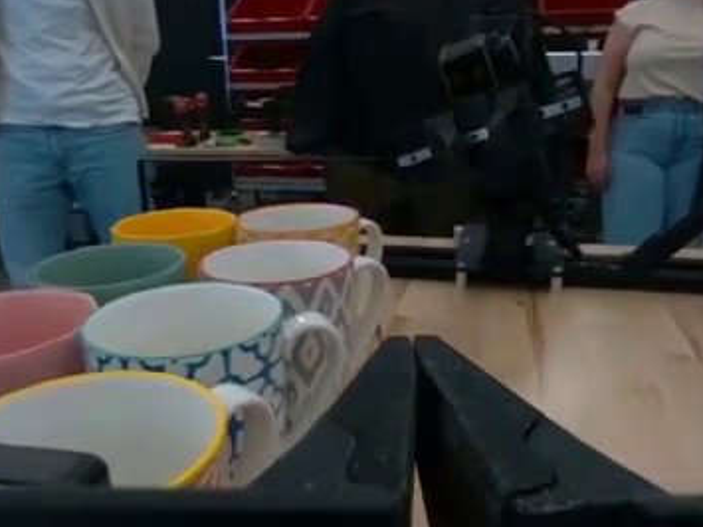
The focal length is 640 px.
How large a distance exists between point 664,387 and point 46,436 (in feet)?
1.515

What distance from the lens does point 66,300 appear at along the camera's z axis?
1.066 ft

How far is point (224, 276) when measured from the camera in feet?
1.073

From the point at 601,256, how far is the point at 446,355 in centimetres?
76.0

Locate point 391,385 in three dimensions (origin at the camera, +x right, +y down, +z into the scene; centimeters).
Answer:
(0.5, 1.6, 8.5)

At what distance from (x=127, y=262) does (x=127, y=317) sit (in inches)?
5.54

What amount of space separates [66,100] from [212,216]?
1325mm

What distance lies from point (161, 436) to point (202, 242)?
245 mm

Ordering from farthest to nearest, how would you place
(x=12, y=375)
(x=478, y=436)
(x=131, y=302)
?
(x=131, y=302)
(x=12, y=375)
(x=478, y=436)

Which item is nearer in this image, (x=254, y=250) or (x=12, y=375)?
(x=12, y=375)

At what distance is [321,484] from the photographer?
0.060 meters

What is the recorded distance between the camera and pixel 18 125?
5.307ft

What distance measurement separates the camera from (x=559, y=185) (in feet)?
2.355

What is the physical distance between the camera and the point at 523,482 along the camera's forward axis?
6.0 cm

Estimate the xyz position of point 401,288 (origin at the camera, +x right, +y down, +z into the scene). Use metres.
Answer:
(0.058, 0.029, 0.748)

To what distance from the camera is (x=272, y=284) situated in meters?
0.312

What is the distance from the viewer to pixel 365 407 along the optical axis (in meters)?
0.079

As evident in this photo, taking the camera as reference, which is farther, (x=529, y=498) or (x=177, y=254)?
(x=177, y=254)

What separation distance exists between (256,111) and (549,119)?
13.426ft

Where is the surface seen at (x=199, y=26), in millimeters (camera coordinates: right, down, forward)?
(-1144, -1777, 4812)

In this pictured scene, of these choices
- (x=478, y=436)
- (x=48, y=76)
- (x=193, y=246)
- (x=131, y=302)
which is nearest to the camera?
(x=478, y=436)

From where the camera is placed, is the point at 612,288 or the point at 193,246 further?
the point at 612,288

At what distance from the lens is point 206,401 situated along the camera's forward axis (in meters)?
0.207
